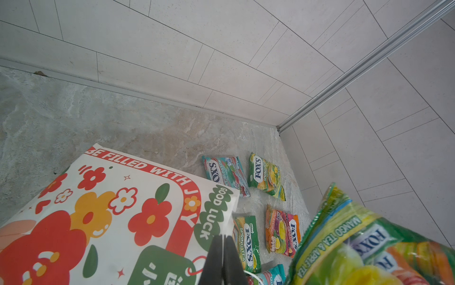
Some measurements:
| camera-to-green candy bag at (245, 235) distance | 455 millimeters |
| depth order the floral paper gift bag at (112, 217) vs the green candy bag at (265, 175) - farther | the green candy bag |
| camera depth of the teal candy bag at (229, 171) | 516 millimeters |
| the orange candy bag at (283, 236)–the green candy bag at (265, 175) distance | 195 millimeters |
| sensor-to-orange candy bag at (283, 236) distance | 529 millimeters |
